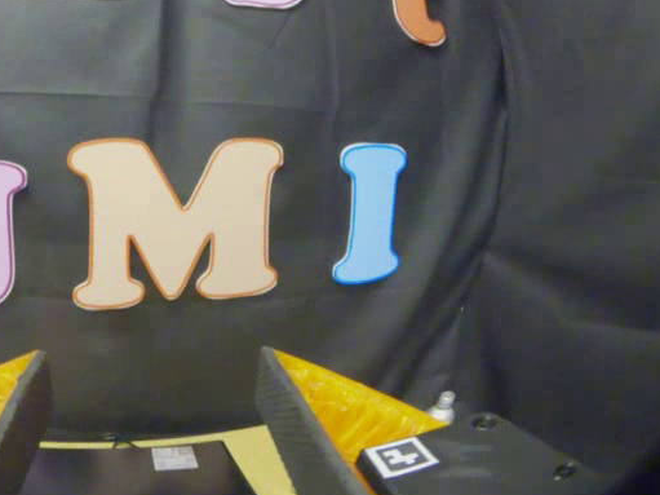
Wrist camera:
Point [3, 384] is at a depth of 9.4cm.
Point [510, 78] appears at a camera distance of 100.8cm.
In this image, the depth of point [80, 84] is roughly 51.7cm.
Relative to the camera, point [211, 173] sits at a depth of 63.2cm.
The depth of point [103, 199] is 54.6cm.
